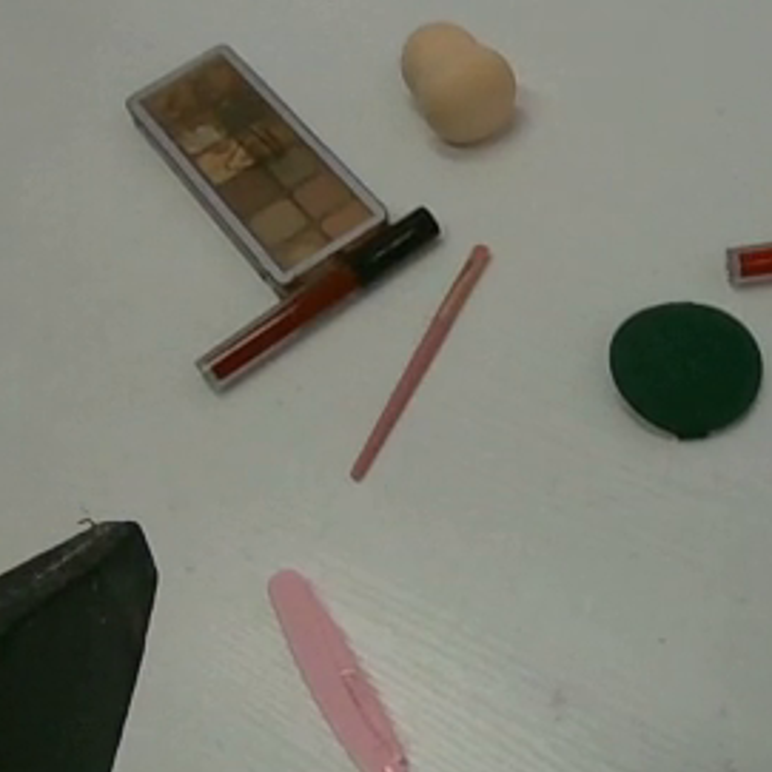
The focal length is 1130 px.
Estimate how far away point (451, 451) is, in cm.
38.2
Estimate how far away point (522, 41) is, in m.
0.476
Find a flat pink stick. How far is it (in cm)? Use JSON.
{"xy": [340, 685], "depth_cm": 34.0}
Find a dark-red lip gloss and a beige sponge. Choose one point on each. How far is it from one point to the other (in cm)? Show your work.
Dark-red lip gloss: at (320, 297), depth ≈ 41.0 cm
Beige sponge: at (462, 86), depth ≈ 42.6 cm
Gap in the image plane ≈ 9.6 cm
Depth gap = 42.6 - 41.0 = 1.6 cm
Straight-line distance = √(gap in the image plane² + depth gap²) = √(9.6² + 1.6²) = 9.7 cm
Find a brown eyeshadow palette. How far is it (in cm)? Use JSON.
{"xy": [254, 166], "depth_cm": 44.9}
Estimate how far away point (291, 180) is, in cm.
44.4
